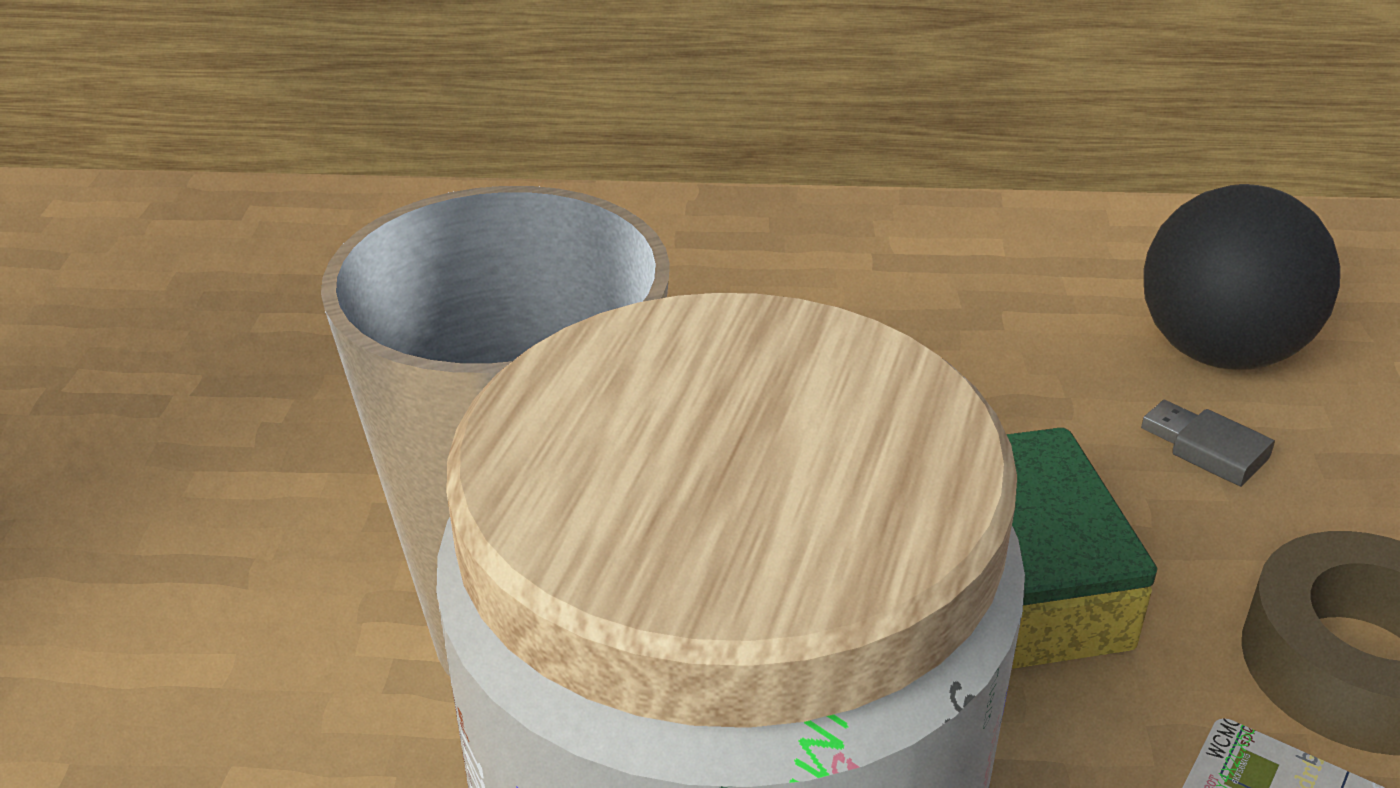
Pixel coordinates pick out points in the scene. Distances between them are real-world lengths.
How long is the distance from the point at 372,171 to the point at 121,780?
0.501 m

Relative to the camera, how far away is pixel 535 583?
174 mm

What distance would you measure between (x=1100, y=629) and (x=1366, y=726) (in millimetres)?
62

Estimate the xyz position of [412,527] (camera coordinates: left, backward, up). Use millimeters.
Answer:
(62, -311, -29)

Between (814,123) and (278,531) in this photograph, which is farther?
(814,123)

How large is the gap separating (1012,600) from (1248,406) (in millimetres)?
270

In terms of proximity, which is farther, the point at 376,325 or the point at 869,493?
the point at 376,325

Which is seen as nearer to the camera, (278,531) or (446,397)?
(446,397)

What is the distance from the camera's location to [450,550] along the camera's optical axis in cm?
20.5

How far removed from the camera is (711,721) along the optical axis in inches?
6.79

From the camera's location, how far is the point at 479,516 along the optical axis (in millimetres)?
184

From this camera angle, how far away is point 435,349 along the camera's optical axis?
0.337 m

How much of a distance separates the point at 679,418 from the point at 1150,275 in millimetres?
279

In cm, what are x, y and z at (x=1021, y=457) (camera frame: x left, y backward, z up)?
(-8.3, -37.1, -1.6)

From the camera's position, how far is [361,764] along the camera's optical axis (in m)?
0.330

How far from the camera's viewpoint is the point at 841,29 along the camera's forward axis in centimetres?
71.6

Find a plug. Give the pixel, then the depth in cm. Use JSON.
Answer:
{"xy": [1210, 441], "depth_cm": 41.0}

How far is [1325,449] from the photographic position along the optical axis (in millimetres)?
419
